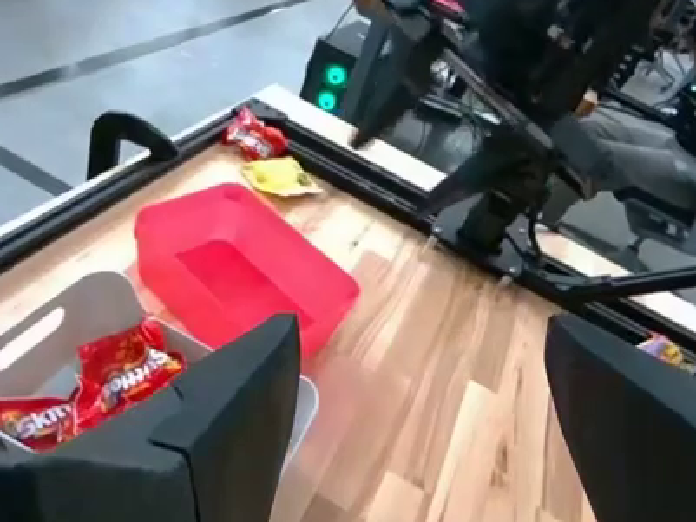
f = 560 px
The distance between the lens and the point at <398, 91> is 13.4 inches.
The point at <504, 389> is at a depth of 22.8 inches.
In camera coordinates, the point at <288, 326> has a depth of 3.9 inches.
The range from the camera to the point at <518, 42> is 11.5 inches.
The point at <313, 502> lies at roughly 16.9 inches from the camera.
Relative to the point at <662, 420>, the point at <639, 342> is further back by 25.1 inches.
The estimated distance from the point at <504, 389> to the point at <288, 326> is 20.7 inches.
